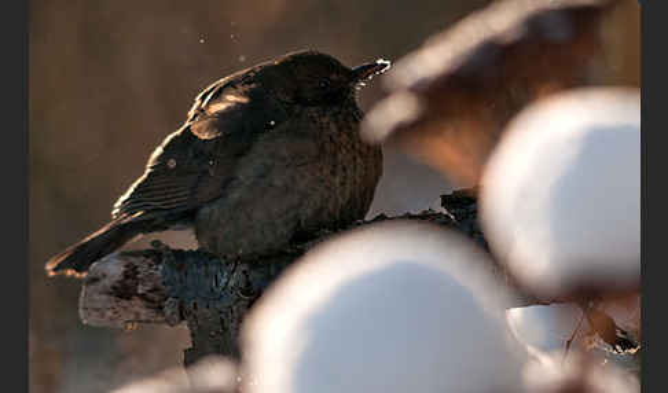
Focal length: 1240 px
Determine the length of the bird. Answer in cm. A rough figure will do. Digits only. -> 14
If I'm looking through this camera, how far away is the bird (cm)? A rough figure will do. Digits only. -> 42
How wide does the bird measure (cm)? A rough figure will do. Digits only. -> 6
